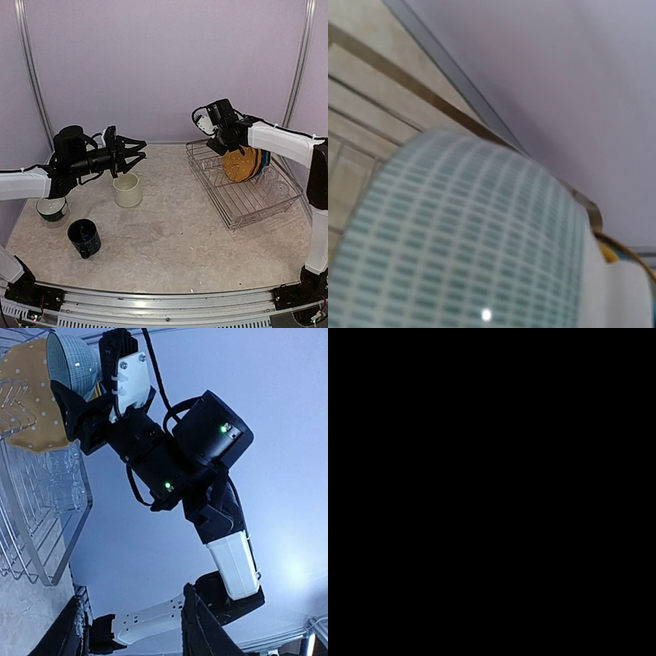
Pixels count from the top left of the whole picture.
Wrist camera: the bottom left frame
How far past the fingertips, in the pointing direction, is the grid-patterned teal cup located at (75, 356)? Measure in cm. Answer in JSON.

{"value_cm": 26.7}

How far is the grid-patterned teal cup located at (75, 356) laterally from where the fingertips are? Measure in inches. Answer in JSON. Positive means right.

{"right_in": -2.5}

